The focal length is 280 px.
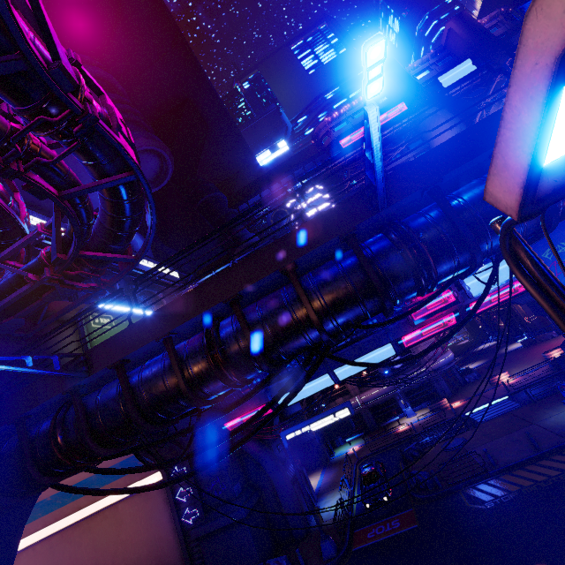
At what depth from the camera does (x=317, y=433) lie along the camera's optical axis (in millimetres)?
18672

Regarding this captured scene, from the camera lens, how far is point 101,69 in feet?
97.9

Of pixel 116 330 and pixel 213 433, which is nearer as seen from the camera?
pixel 116 330

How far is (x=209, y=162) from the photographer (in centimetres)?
7381

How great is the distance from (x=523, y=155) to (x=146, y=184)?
8.83 meters

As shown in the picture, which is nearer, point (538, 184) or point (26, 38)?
point (538, 184)

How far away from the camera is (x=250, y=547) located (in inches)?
735

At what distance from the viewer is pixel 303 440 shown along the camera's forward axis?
35.2 meters

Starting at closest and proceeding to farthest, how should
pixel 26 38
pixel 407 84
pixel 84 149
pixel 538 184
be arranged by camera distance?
pixel 538 184 → pixel 26 38 → pixel 84 149 → pixel 407 84

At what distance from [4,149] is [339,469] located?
34847 millimetres

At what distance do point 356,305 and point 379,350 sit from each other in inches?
615

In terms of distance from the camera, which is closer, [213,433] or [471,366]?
[213,433]

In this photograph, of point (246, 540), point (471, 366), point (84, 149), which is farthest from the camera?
point (471, 366)

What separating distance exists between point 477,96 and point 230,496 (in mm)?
76598

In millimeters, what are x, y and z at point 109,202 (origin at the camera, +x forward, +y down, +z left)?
(8961, -2534, 5503)

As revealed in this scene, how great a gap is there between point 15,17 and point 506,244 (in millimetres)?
7259

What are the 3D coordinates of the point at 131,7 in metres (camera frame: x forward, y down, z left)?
(42.44, -41.31, 22.74)

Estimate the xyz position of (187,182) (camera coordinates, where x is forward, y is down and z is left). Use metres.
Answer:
(53.78, -19.08, 18.07)

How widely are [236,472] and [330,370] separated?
10.7m

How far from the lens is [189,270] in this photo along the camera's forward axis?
140 ft

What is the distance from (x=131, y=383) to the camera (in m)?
7.23

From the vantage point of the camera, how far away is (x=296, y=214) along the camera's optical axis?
164 feet

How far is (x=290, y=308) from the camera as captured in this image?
6.42 m
